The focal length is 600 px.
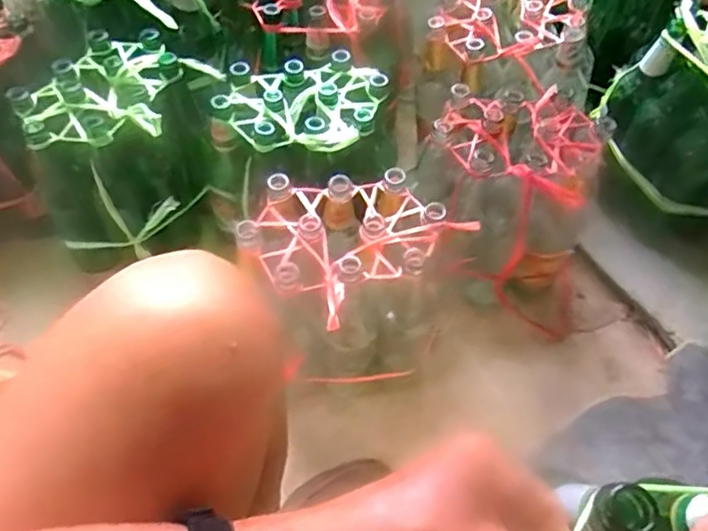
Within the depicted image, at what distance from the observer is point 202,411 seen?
0.950 ft

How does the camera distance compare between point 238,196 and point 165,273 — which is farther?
point 238,196

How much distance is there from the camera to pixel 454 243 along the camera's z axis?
0.80 metres

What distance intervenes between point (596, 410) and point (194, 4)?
31.91 inches

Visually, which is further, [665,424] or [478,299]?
[478,299]

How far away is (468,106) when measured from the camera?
0.78m

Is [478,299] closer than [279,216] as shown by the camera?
No

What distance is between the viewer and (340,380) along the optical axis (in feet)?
2.54

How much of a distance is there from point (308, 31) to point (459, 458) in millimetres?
713

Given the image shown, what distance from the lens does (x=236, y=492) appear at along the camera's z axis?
0.30 metres

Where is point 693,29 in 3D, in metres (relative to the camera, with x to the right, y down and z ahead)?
(0.467, -0.324, 0.820)

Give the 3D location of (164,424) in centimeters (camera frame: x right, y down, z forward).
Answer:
(-9.0, 7.6, 28.3)

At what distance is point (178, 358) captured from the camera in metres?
0.29

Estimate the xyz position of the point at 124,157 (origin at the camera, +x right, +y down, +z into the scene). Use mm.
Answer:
(-317, -150, 827)

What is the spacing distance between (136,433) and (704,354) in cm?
56.1

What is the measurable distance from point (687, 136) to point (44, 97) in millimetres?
876

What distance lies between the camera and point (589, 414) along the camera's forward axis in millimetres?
581

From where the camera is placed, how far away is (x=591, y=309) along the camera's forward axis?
0.91 meters

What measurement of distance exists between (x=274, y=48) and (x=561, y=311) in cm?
59.1

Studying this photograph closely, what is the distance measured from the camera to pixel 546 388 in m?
0.85

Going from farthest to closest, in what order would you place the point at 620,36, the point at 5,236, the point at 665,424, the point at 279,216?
1. the point at 620,36
2. the point at 5,236
3. the point at 279,216
4. the point at 665,424

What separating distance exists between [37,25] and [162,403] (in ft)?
3.20

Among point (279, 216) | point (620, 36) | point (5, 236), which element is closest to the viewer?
point (279, 216)
